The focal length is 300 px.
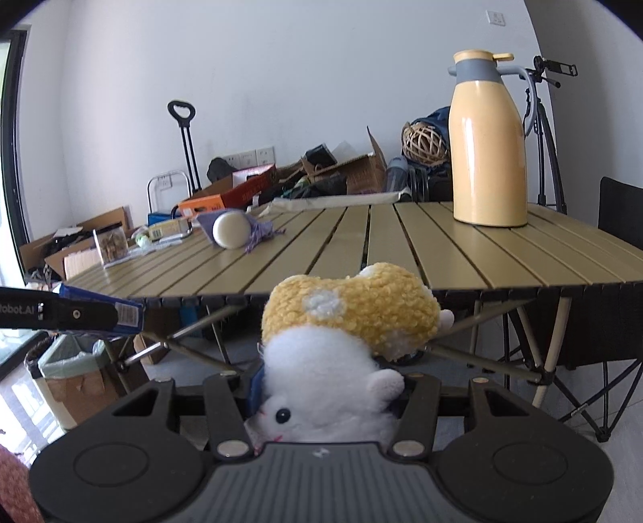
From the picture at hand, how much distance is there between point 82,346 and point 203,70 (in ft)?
4.458

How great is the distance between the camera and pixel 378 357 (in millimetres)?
123

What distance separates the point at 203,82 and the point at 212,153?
1.310ft

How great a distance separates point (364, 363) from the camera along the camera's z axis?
0.358 ft

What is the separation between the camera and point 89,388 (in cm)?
50.5

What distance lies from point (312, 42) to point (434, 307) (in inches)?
56.74

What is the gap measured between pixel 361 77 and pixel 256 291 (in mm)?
1236

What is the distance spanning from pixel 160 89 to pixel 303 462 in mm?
1807

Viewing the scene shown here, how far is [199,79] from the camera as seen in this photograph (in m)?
1.141

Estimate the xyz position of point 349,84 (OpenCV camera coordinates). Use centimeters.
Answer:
(11.6, -90.0, 108.4)

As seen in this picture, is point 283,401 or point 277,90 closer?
point 283,401

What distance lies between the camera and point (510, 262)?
0.909 feet

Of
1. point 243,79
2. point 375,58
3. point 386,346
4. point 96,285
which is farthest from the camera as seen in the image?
point 243,79

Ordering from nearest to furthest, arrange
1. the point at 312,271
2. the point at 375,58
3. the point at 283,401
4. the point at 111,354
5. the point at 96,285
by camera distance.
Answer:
the point at 283,401, the point at 312,271, the point at 96,285, the point at 111,354, the point at 375,58

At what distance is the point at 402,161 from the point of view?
2.877 feet

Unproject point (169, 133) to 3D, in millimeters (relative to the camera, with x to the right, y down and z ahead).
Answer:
(-810, -826, 1268)

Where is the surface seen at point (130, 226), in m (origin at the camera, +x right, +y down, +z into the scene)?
(-1.159, -0.382, 1.503)

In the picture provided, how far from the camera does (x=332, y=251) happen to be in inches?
15.32

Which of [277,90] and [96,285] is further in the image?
[277,90]

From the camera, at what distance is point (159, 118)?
4.063 feet

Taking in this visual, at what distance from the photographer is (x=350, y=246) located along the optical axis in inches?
15.84

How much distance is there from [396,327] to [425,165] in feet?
3.599

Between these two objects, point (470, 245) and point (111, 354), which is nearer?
point (470, 245)
